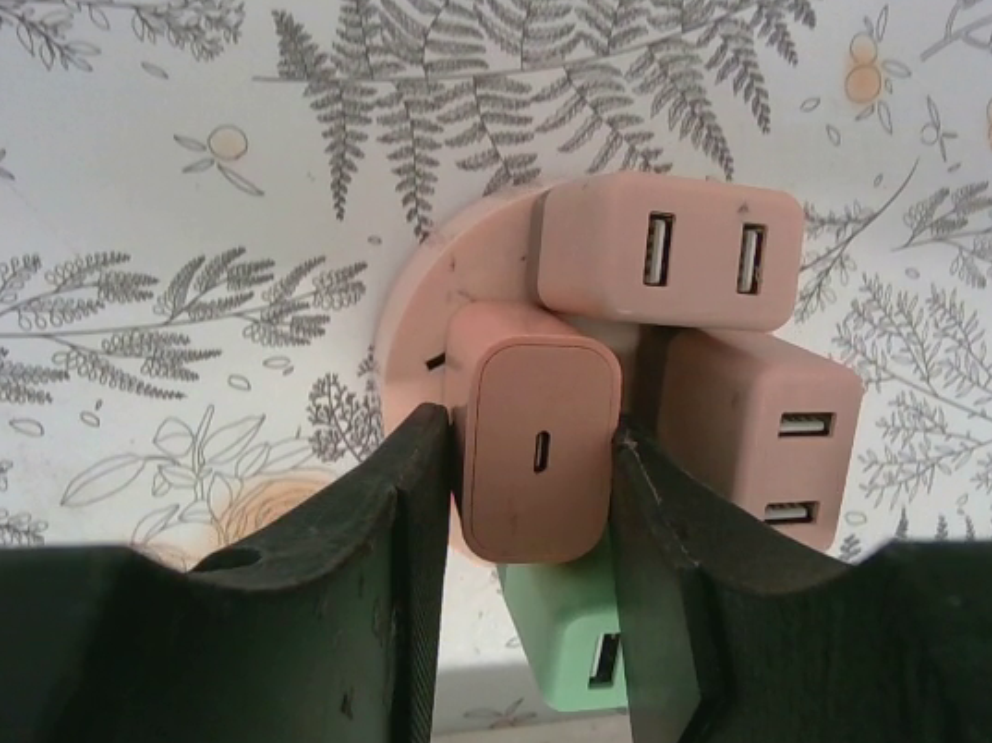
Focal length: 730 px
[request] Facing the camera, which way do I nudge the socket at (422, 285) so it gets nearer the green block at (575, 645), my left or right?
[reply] left
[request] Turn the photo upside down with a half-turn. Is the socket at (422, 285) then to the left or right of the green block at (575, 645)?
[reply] right
